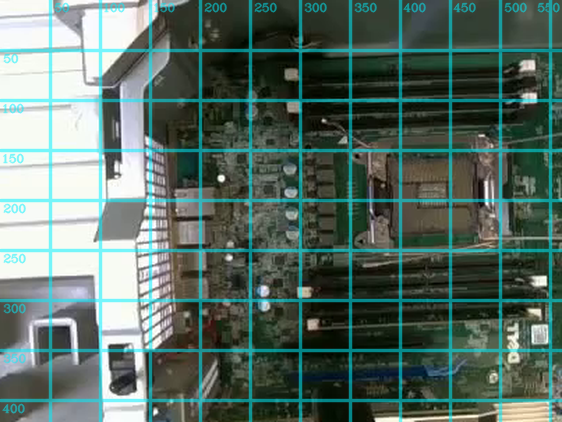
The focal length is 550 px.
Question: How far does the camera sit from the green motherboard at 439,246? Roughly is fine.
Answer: 35 centimetres.

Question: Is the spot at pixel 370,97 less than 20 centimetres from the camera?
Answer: No.

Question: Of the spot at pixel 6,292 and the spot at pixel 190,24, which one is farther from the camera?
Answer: The spot at pixel 6,292.

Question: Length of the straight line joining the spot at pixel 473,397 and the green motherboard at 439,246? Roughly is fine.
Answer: 10 centimetres.

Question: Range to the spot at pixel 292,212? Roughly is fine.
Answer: 35 centimetres.

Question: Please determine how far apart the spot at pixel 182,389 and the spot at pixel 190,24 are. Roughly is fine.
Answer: 17 centimetres.

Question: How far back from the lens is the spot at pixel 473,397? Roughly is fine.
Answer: 30 centimetres.

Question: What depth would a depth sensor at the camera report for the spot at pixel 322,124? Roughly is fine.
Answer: 36 centimetres.

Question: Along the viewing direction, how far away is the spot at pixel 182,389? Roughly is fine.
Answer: 25 centimetres.

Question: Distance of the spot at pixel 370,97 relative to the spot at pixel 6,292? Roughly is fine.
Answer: 28 centimetres.

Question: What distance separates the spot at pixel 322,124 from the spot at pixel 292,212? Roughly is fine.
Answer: 6 centimetres.

